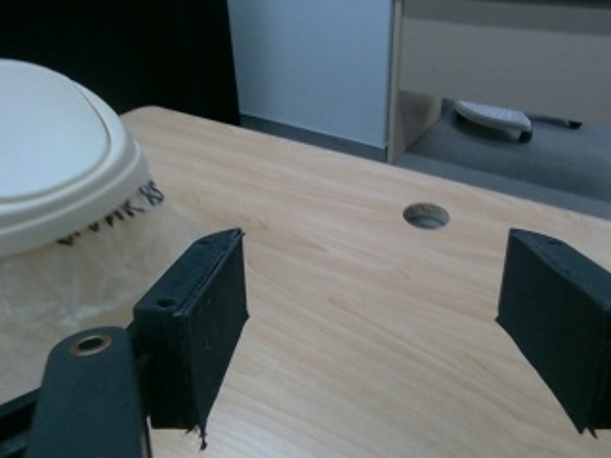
> What's the spatial distance between the spot at (455, 123) and the domed white lid near (21, 151)?
~80.5 in
> Looking at this photo, would you say the domed white lid near (21, 151) is nearer to the camera than the spot at (522, 54)?
yes
> Depth estimate for the spot at (266, 105), please.
~77.5 in
